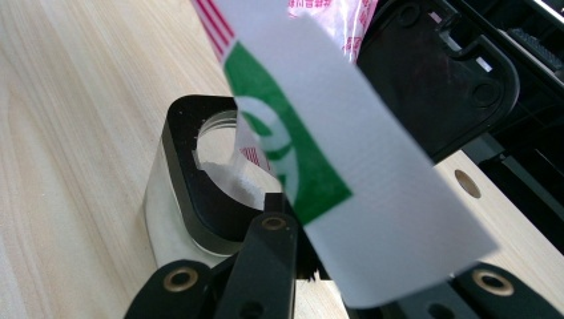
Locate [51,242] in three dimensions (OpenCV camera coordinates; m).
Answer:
(-0.115, 0.042, 0.144)

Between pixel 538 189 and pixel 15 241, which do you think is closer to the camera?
pixel 15 241

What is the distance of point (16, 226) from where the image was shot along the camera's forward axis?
0.141m

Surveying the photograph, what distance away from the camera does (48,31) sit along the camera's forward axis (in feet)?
0.723

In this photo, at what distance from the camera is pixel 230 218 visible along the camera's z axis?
0.347ft

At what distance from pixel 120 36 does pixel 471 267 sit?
0.974 ft

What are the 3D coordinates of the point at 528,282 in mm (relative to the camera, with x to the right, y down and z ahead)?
(293, 146, 341)

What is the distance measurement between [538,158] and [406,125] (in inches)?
40.06

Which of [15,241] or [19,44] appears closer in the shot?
[15,241]

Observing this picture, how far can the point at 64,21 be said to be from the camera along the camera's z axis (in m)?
0.234

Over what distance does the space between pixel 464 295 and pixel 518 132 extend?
1.891 meters

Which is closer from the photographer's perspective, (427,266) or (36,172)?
(427,266)

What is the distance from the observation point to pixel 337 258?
0.071 meters

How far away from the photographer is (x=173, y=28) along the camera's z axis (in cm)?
29.8

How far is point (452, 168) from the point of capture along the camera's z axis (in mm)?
430

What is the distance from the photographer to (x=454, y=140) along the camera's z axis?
11.4 centimetres

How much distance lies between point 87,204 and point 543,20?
1880 millimetres

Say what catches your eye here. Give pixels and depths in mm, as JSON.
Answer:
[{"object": "jar", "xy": [193, 193], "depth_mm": 105}]
